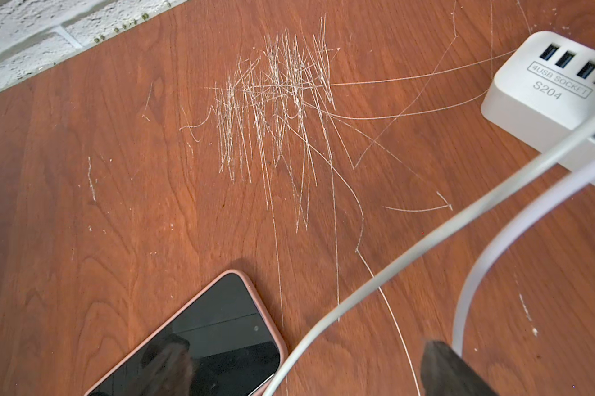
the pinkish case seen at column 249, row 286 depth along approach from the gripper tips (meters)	0.097
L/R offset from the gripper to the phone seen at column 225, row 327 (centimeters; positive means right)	-5.9
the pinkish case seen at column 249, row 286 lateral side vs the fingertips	left
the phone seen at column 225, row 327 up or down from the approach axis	down
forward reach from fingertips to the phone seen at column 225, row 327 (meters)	0.087
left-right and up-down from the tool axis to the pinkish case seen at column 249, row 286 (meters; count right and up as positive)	(-0.042, -0.063)
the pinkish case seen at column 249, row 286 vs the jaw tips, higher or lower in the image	higher
